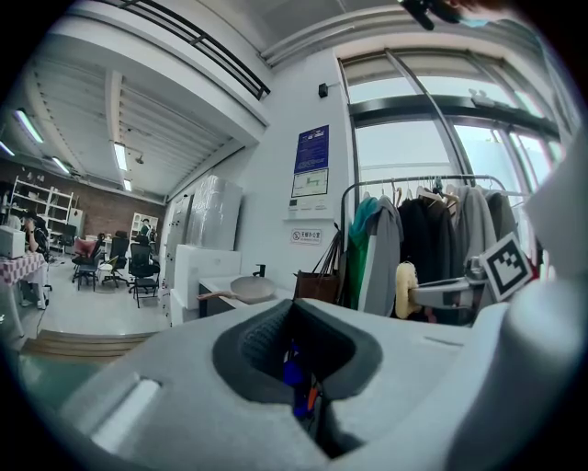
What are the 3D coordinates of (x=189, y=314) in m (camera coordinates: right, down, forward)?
(-0.865, 0.697, 0.911)

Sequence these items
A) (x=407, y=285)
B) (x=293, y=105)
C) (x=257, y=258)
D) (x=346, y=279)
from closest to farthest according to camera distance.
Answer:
(x=407, y=285) → (x=346, y=279) → (x=257, y=258) → (x=293, y=105)

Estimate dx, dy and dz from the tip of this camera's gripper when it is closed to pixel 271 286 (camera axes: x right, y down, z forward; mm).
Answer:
(-154, 335, 827)

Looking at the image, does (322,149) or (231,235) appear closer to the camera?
(322,149)

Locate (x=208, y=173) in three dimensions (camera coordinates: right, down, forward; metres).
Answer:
(-1.606, -1.118, 2.302)

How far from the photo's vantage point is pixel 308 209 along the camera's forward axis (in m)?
0.985

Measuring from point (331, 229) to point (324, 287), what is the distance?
440mm

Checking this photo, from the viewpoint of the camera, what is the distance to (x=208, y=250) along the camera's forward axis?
1062 millimetres

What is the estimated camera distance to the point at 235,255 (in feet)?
4.223

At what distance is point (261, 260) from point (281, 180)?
744mm

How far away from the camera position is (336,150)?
94.2cm

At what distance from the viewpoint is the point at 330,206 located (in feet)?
2.952

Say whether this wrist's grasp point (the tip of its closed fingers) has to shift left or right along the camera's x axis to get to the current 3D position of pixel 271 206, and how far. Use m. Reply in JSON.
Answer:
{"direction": "left", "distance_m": 0.196}

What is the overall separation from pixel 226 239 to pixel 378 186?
1.310 meters

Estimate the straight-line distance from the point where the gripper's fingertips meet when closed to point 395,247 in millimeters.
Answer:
503

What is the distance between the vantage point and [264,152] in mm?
1454

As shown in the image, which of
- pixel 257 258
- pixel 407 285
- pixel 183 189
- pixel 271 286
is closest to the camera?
pixel 407 285

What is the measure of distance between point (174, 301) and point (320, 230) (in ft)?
5.070

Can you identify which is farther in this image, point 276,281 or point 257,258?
point 257,258

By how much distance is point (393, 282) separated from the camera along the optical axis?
0.409 m

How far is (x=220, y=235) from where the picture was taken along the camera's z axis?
120.6 cm

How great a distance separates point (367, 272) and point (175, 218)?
2254 mm

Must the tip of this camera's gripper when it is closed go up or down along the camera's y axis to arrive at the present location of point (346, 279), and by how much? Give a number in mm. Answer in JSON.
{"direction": "down", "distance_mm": 210}

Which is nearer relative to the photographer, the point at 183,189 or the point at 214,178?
the point at 214,178

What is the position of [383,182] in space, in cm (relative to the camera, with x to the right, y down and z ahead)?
(53.6, -28.9, 70.3)

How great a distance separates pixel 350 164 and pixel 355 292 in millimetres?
859

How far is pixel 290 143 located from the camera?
1.227 metres
